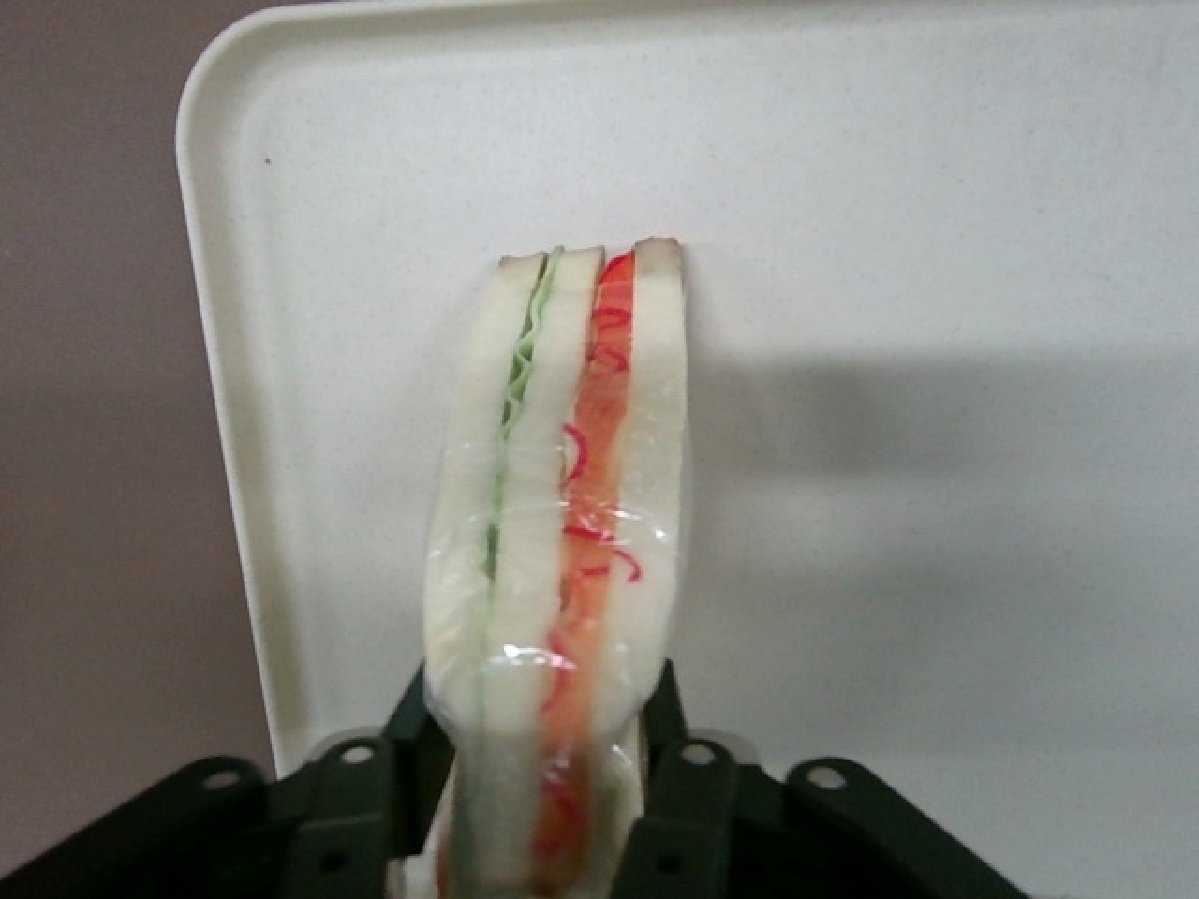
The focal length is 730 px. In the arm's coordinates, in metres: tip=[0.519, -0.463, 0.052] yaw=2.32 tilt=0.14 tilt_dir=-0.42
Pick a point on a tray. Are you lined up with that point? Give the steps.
Tray: at (937, 280)
Where the gripper would land: (550, 691)
Offset right in the image ≈ 0.089 m
Offset up in the image ≈ 0.090 m
Image right, in the arm's axes = (cos(yaw), sin(yaw)) = (cos(2.32), sin(2.32)) = (-0.681, 0.732)
Image up, in the arm's axes = (-sin(yaw), cos(yaw)) = (-0.732, -0.681)
Move = offset right * image right + offset up * image up = 0.089 * (-0.681, 0.732) + 0.090 * (-0.732, -0.681) = (-0.126, 0.004) m
Goal = tip + move = (0.519, -0.463) + (-0.126, 0.004) = (0.393, -0.459) m
Distance to move = sqrt((-0.126)^2 + 0.004^2) = 0.126 m
Lined up (within 0.02 m)? 0.126 >= 0.02, so no
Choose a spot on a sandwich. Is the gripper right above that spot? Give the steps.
Sandwich: at (557, 544)
Where the gripper would land: (550, 691)
Offset right in the image ≈ 0.006 m
Offset up in the image ≈ 0.041 m
Image right, in the arm's axes = (cos(yaw), sin(yaw)) = (cos(2.32), sin(2.32)) = (-0.681, 0.732)
Image up, in the arm's axes = (-sin(yaw), cos(yaw)) = (-0.732, -0.681)
Move = offset right * image right + offset up * image up = 0.006 * (-0.681, 0.732) + 0.041 * (-0.732, -0.681) = (-0.034, -0.024) m
Goal = tip + move = (0.519, -0.463) + (-0.034, -0.024) = (0.485, -0.487) m
Distance to move = sqrt((-0.034)^2 + (-0.024)^2) = 0.042 m
Lined up (within 0.02 m)? 0.042 >= 0.02, so no
